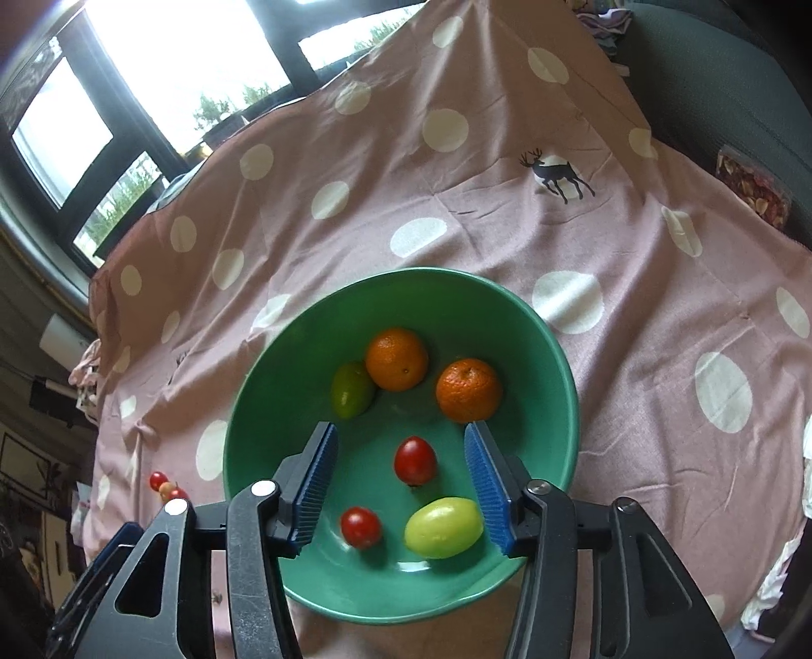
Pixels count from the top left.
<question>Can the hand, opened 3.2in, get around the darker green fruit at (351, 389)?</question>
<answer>Yes.</answer>
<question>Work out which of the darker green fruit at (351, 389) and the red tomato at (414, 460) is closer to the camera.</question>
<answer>The red tomato.</answer>
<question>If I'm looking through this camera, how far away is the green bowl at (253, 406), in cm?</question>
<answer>About 19.9cm.</answer>
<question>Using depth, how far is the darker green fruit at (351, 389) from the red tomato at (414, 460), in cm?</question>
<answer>About 7.6cm.</answer>
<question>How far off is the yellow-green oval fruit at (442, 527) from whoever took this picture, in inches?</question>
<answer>About 5.8in.</answer>
